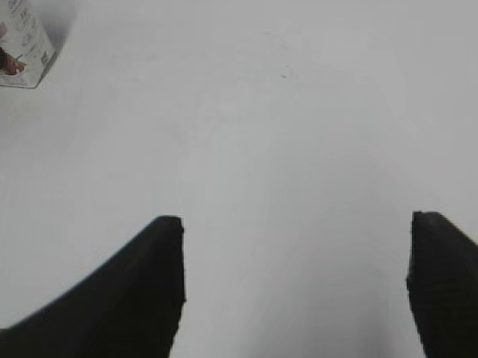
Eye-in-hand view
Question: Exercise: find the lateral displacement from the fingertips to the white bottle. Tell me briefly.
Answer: From here, 227 millimeters to the left.

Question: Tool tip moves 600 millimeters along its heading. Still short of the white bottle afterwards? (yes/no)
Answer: No

